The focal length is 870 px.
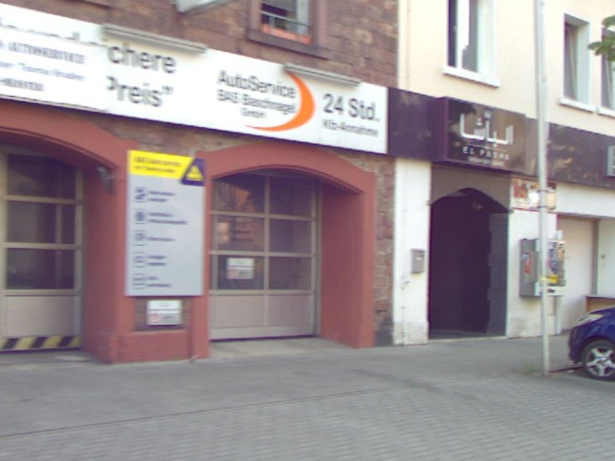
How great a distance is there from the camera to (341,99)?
13.1 metres

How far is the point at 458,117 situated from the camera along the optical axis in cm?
1498

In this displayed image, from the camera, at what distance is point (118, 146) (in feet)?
34.5

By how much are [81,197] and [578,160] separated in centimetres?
1058

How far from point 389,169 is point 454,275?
4023 mm

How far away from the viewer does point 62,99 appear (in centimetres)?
976

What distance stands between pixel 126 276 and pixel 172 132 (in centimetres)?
191

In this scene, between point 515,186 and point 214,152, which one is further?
point 515,186

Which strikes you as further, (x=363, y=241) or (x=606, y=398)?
(x=363, y=241)

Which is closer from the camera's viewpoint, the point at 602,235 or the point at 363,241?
the point at 363,241

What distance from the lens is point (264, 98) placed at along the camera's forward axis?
39.2 ft

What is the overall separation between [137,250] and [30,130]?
1.96 meters

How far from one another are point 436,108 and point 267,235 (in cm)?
370

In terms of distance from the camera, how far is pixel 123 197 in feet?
34.6

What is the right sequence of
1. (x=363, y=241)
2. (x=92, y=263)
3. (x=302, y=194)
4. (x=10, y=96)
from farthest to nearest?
(x=302, y=194) → (x=363, y=241) → (x=92, y=263) → (x=10, y=96)

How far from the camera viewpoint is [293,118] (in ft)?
40.8

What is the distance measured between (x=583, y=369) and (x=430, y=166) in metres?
4.05

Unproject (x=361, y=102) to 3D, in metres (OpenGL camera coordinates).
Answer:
(0.76, 1.85, -13.42)

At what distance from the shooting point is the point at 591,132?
1825cm

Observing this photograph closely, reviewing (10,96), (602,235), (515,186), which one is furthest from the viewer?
(602,235)

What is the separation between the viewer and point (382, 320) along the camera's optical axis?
45.9ft

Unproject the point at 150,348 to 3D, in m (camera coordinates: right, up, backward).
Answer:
(-1.99, -1.43, -10.74)

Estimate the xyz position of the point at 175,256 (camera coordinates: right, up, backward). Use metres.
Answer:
(-1.71, -0.32, -11.04)
